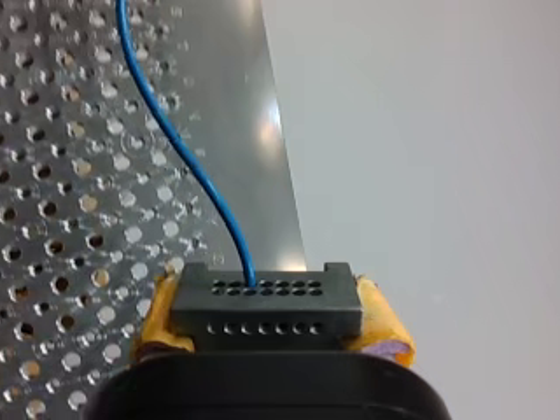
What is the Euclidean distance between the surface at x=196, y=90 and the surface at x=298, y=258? approximately 11.0 centimetres
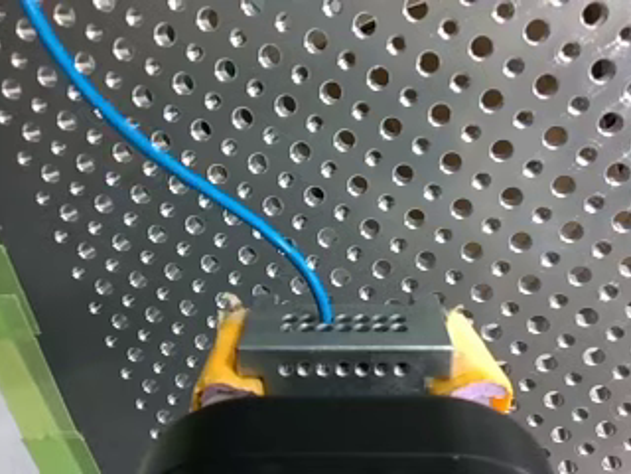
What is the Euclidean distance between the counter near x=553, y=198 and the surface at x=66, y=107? approximately 21.4 centimetres
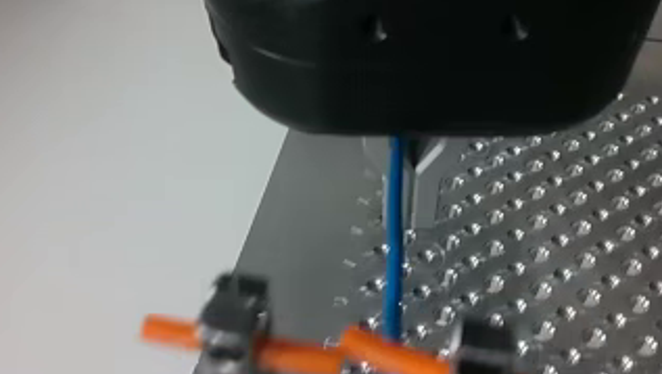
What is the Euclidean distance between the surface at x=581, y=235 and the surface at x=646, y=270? approximately 3.1 centimetres
